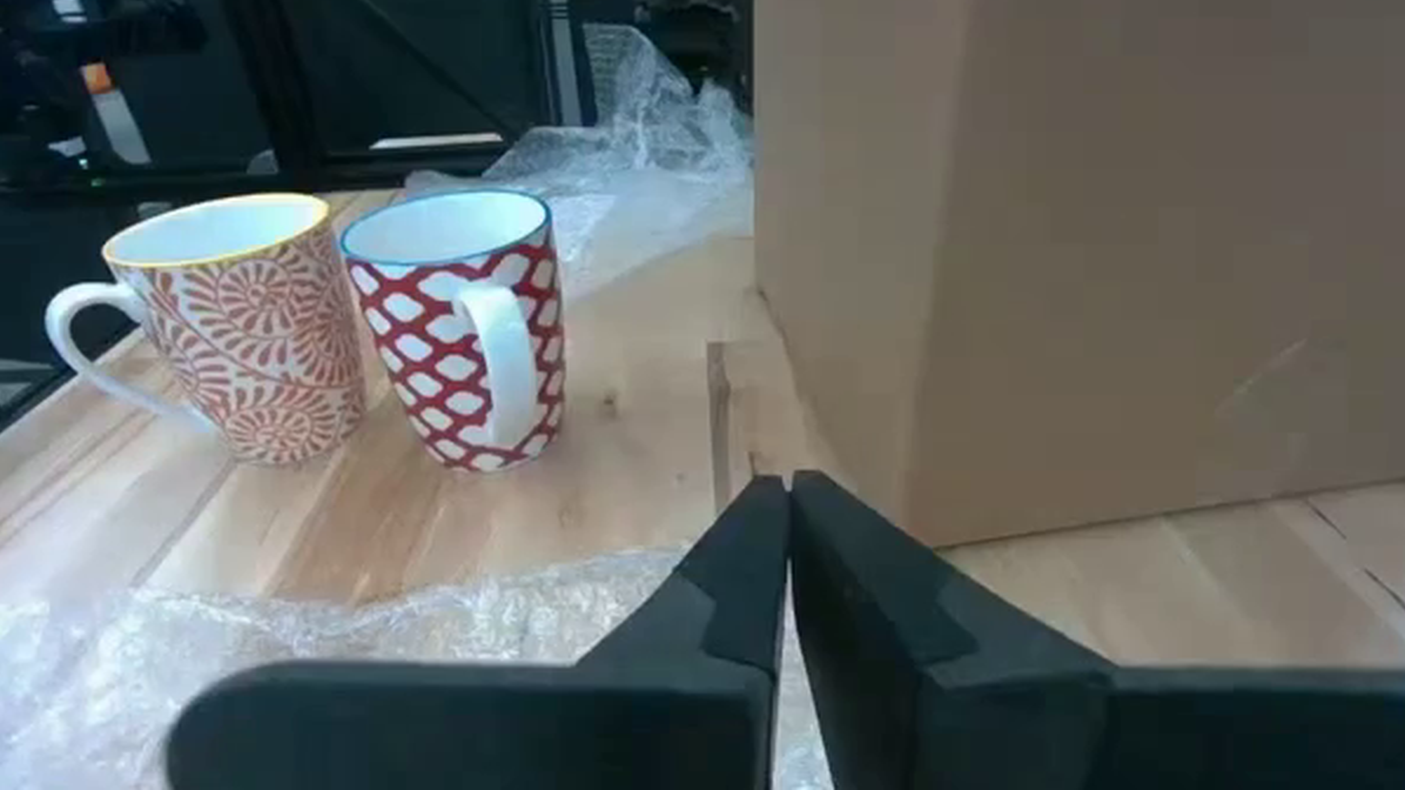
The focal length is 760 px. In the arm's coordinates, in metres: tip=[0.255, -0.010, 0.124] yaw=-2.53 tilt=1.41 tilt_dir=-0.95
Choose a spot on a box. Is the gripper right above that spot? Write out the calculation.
Box: at (1107, 193)
Going straight down, the gripper lands: below the picture
Error right in the picture ≈ 0.094 m
Error up in the picture ≈ 0.111 m
Picture right, in the arm's axes = (cos(yaw), sin(yaw)) = (cos(-2.53), sin(-2.53)) = (-0.819, -0.574)
Picture up, in the arm's axes = (-sin(yaw), cos(yaw)) = (0.574, -0.819)
Move = error right × picture right + error up × picture up = 0.094 × (-0.819, -0.574) + 0.111 × (0.574, -0.819) = (-0.013, -0.145) m
New position = tip + move = (0.255, -0.010) + (-0.013, -0.145) = (0.242, -0.155) m
Length of the move = √((-0.013)² + (-0.145)²) = 0.146 m
Lined up (within 0.02 m)? 0.146 ≥ 0.02, so no
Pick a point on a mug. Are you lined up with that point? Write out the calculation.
Mug: at (229, 288)
Going straight down, the gripper lands: below the picture
Error right in the picture ≈ -0.204 m
Error up in the picture ≈ 0.188 m
Picture right, in the arm's axes = (cos(yaw), sin(yaw)) = (cos(-2.53), sin(-2.53)) = (-0.819, -0.574)
Picture up, in the arm's axes = (-sin(yaw), cos(yaw)) = (0.574, -0.819)
Move = error right × picture right + error up × picture up = -0.204 × (-0.819, -0.574) + 0.188 × (0.574, -0.819) = (0.275, -0.037) m
New position = tip + move = (0.255, -0.010) + (0.275, -0.037) = (0.530, -0.047) m
Length of the move = √(0.275² + (-0.037)²) = 0.277 m
Lined up (within 0.02 m)? 0.277 ≥ 0.02, so no
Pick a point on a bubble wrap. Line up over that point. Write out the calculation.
Bubble wrap: at (78, 673)
Going straight down, the gripper lands: below the picture
Error right in the picture ≈ -0.233 m
Error up in the picture ≈ 0.084 m
Picture right, in the arm's axes = (cos(yaw), sin(yaw)) = (cos(-2.53), sin(-2.53)) = (-0.819, -0.574)
Picture up, in the arm's axes = (-sin(yaw), cos(yaw)) = (0.574, -0.819)
Move = error right × picture right + error up × picture up = -0.233 × (-0.819, -0.574) + 0.084 × (0.574, -0.819) = (0.239, 0.065) m
New position = tip + move = (0.255, -0.010) + (0.239, 0.065) = (0.494, 0.055) m
Length of the move = √(0.239² + 0.065²) = 0.248 m
Lined up before the move (within 0.02 m)? 0.248 ≥ 0.02, so no
